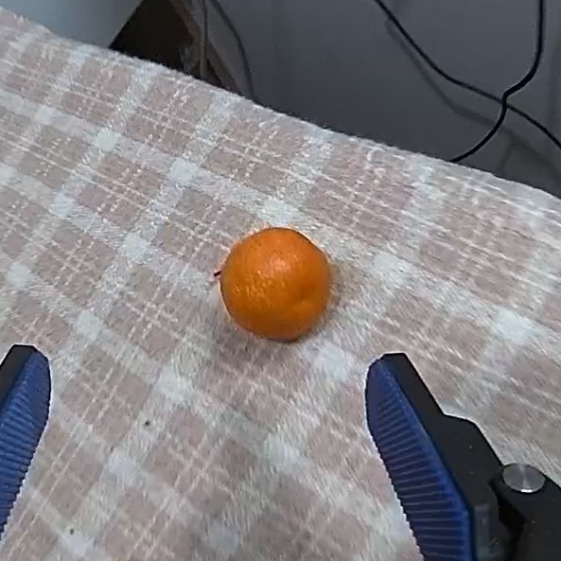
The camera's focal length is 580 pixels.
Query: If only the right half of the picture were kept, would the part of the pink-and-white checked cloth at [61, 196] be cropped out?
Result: Yes
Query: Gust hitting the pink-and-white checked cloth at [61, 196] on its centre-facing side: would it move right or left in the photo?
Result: Left
